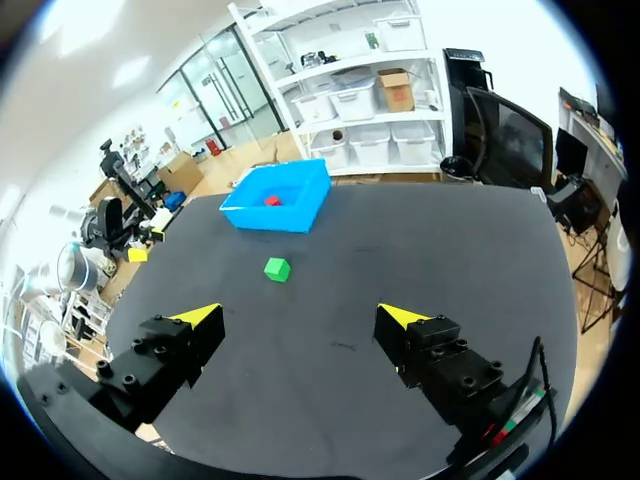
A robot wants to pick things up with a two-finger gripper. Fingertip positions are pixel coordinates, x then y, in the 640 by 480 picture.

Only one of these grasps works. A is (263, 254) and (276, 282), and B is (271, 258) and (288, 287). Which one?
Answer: B

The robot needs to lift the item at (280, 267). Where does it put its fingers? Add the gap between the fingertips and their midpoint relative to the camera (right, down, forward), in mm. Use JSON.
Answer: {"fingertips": [[271, 287], [285, 258]], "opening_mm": 61, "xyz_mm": [-53, 67, 366]}

